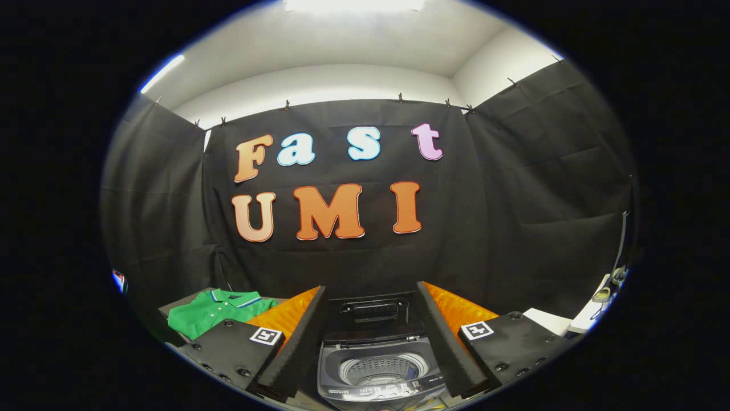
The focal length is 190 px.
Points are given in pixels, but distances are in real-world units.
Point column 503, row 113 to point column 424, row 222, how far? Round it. 98 centimetres.
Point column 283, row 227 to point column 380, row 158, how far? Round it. 73 centimetres.
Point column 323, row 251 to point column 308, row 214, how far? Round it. 25 centimetres.
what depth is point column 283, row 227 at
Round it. 102 centimetres.
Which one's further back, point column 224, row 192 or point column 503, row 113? Point column 224, row 192.
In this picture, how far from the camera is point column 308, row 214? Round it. 102 centimetres.
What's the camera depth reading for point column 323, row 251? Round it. 102 centimetres.
